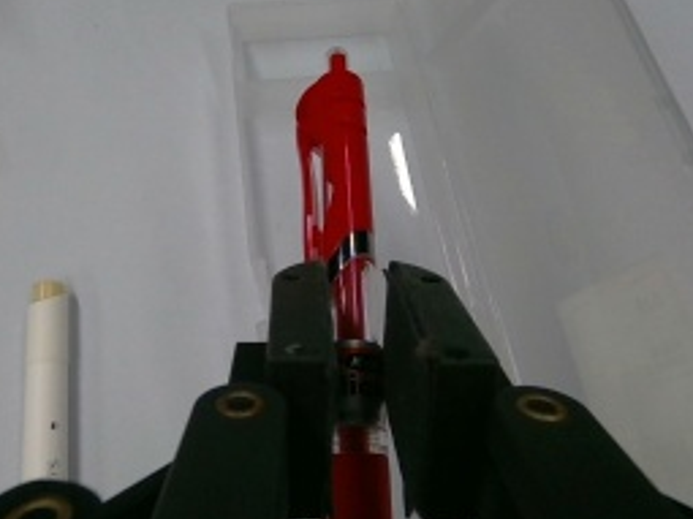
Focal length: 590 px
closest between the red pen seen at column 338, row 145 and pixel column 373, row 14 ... The red pen seen at column 338, row 145
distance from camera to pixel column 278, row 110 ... 24.0 centimeters
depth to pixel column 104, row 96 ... 23.5 centimeters
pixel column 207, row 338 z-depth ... 19.4 centimeters
